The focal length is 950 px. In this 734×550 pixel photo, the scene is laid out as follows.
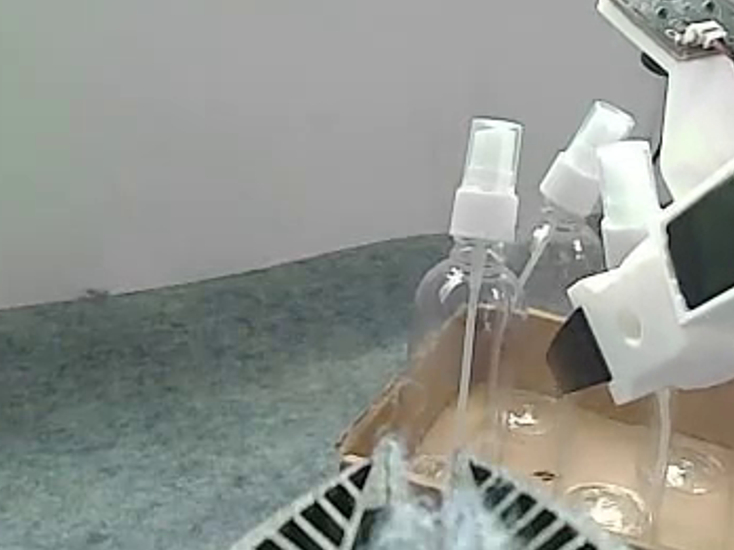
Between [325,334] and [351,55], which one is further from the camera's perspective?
[351,55]

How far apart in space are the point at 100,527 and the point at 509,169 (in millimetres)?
192

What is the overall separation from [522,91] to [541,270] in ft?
0.841

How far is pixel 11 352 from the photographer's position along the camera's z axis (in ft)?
1.482

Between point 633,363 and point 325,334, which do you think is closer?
point 633,363

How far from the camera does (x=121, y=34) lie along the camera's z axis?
1.542 ft

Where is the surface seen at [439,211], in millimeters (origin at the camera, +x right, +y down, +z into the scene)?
(47, -41, 622)

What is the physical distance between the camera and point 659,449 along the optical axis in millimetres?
411

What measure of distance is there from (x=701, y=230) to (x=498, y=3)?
36.7 cm

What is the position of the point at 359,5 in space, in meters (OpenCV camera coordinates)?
(-0.003, -0.146, 0.531)

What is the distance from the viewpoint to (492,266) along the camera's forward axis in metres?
0.330

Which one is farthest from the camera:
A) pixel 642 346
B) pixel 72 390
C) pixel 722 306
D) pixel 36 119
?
pixel 36 119

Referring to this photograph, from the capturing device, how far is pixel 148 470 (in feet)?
1.236

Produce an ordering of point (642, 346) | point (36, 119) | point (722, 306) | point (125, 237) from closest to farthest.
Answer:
point (722, 306)
point (642, 346)
point (36, 119)
point (125, 237)

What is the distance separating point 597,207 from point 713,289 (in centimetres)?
14.0

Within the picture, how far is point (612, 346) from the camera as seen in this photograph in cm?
27.7

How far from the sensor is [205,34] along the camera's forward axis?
0.492 metres

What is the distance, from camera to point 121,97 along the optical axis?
0.482 m

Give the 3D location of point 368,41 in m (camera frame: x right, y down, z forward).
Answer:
(0.001, -0.130, 0.542)

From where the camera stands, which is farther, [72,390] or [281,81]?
[281,81]

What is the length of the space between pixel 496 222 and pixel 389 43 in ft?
0.838

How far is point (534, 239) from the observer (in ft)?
1.273

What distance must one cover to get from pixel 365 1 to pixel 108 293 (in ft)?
0.687
